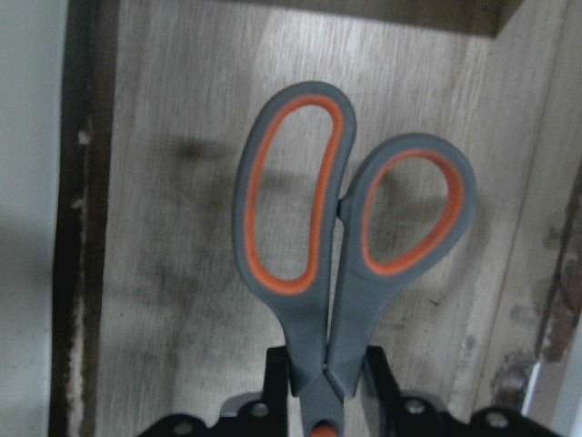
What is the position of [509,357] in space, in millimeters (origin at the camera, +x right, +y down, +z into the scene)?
(76, 48, 146)

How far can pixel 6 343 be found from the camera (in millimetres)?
109

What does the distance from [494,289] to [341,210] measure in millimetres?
68

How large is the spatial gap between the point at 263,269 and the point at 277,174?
0.200 ft

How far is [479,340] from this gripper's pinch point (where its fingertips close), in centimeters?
6.0

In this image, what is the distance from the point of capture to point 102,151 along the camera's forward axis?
118 millimetres

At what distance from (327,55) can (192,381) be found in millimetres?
168

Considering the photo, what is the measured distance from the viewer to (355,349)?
146 mm

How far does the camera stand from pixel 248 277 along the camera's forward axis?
0.144 m

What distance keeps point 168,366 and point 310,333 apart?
10.0 cm

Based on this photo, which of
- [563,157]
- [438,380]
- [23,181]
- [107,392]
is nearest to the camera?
[23,181]

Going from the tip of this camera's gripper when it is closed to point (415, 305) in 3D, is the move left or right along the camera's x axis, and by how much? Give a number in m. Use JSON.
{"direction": "right", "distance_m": 0.046}

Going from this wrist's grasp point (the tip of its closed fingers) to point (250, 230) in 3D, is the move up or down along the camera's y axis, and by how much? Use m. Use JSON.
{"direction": "up", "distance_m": 0.054}

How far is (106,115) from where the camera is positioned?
0.119 meters

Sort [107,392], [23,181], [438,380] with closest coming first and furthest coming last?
[23,181] → [438,380] → [107,392]

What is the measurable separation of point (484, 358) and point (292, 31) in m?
0.155

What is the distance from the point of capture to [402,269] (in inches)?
5.70

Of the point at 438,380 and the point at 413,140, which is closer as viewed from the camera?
the point at 413,140

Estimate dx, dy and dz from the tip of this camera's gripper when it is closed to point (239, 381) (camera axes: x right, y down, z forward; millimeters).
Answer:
(-38, 22, 49)

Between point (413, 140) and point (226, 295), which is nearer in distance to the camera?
point (413, 140)

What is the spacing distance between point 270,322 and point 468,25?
6.31 inches

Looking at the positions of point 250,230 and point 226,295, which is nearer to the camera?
point 250,230

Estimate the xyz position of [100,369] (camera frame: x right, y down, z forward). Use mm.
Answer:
(-97, 75, 213)

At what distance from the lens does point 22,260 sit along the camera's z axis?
0.365 ft

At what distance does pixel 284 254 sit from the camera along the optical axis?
19.9cm

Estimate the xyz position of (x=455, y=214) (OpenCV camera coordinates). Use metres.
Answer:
(0.056, -0.002, 0.145)

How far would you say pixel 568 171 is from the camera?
129mm
